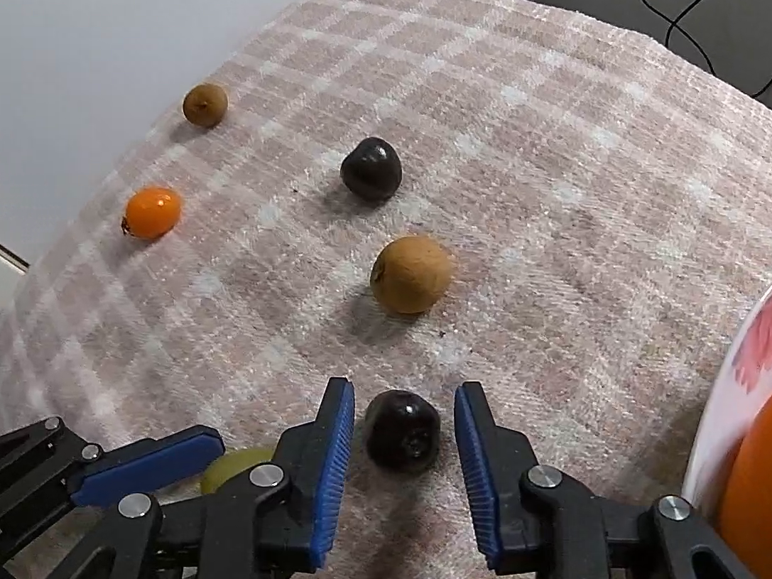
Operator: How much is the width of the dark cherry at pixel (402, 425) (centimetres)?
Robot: ~2.2 cm
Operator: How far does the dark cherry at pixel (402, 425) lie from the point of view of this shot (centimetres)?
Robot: ~12.1 cm
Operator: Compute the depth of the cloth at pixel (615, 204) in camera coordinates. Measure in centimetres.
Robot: ~15.4 cm
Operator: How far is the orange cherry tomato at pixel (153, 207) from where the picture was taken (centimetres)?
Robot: ~18.6 cm
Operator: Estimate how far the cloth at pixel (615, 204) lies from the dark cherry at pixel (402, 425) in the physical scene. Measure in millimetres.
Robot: ~115 mm
